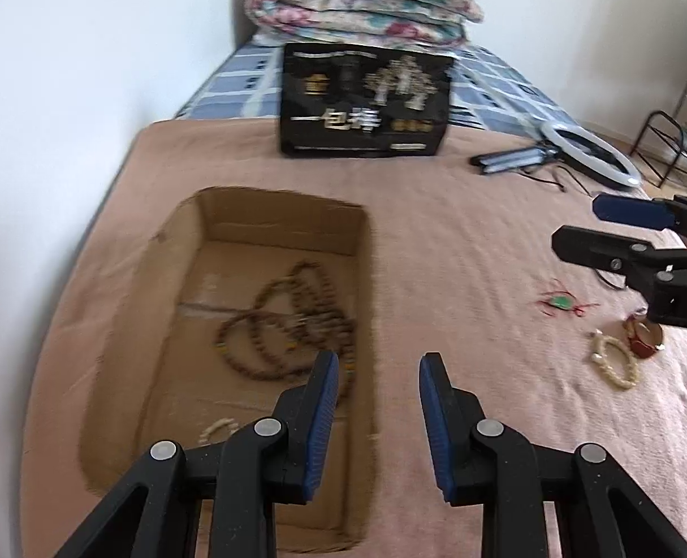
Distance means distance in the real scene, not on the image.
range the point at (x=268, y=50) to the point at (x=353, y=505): 109.3 cm
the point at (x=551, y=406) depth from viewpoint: 24.2 cm
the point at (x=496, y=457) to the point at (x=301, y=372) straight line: 19.7 cm
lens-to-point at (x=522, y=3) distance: 106.9 cm
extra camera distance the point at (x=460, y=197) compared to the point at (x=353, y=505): 24.2 cm
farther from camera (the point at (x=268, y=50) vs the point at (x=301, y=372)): The point at (x=268, y=50)
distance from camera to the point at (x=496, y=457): 6.6 cm
